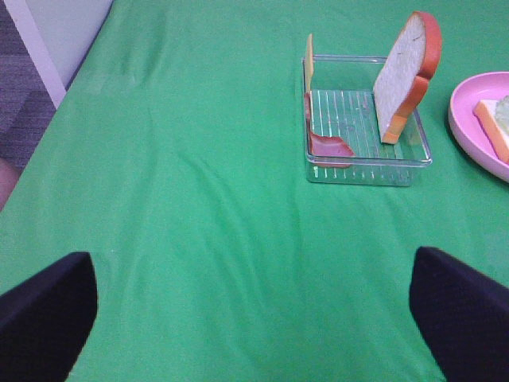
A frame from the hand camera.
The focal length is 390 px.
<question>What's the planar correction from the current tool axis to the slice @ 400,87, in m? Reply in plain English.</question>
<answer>0.177 m to the right and 0.002 m up in the tool frame.</answer>
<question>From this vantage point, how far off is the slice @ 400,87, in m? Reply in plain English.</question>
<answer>About 0.460 m from the camera.</answer>
